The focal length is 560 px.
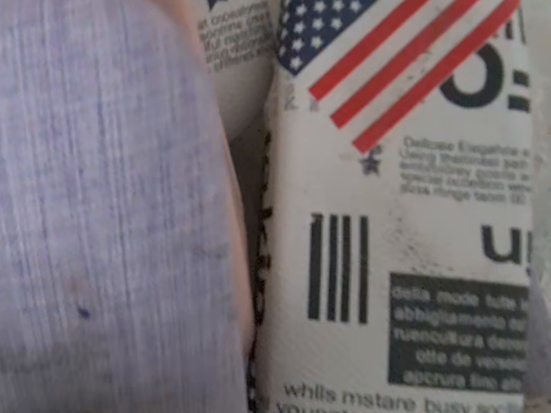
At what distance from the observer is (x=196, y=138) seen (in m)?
0.091

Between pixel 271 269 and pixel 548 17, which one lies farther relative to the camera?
pixel 548 17

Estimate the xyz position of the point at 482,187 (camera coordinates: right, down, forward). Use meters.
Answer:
(0.045, -0.004, 0.152)

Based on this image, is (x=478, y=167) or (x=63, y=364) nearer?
(x=63, y=364)

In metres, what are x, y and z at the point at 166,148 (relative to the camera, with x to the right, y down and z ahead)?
(-0.018, -0.008, 0.087)

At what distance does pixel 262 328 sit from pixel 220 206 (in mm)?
53

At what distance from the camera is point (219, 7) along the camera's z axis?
0.147 meters

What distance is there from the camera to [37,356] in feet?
0.292

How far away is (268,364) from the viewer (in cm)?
14.1

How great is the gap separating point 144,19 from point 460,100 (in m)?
0.092

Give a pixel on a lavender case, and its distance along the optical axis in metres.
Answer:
(56,250), 0.083 metres

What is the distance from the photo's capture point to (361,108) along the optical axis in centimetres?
14.7

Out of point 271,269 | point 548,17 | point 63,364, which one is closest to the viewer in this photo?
point 63,364

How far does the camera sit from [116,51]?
0.080 metres

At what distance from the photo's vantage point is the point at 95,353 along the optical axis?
92 mm

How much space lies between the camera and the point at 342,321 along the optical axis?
0.463 ft

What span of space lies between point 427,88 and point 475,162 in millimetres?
20
